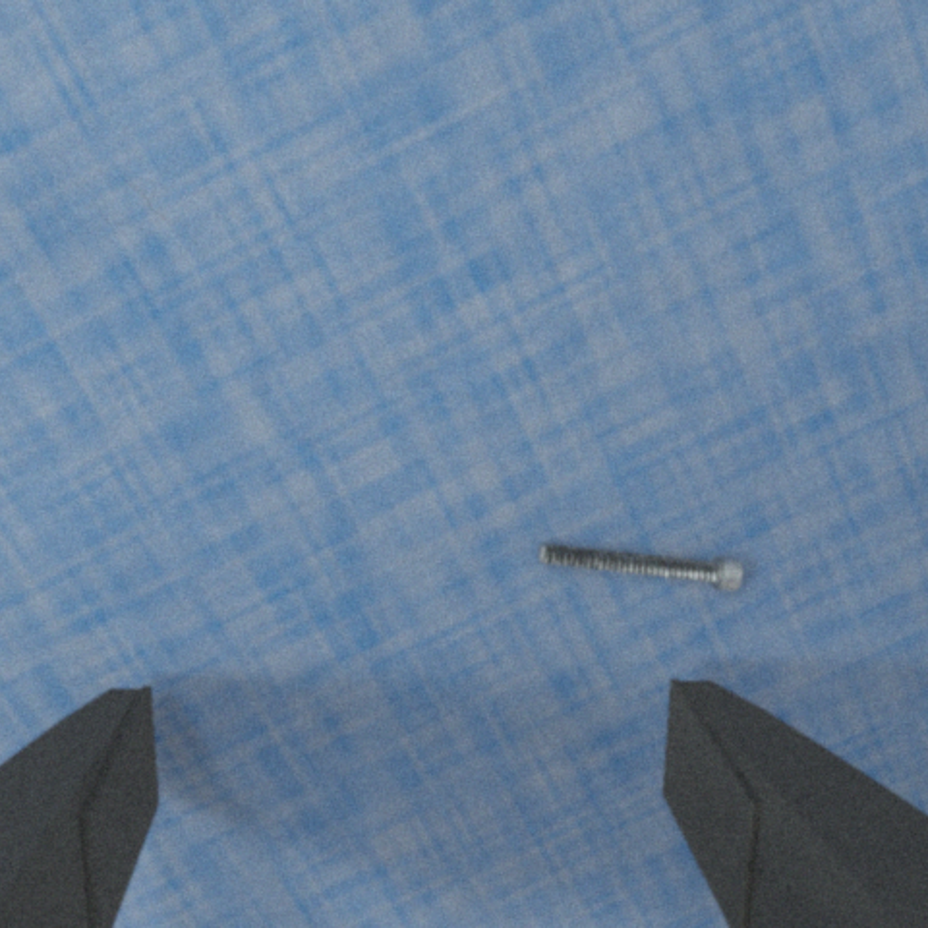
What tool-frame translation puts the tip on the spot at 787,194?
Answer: Right 4.7 cm; up 7.2 cm; forward 0.7 cm.
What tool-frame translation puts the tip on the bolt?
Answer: Right 3.2 cm; up 2.4 cm; forward 0.4 cm.
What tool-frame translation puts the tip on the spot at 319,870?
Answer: Left 1.3 cm; down 2.4 cm; forward 0.6 cm.
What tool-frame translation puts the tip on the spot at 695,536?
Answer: Right 3.9 cm; up 2.6 cm; forward 0.7 cm.
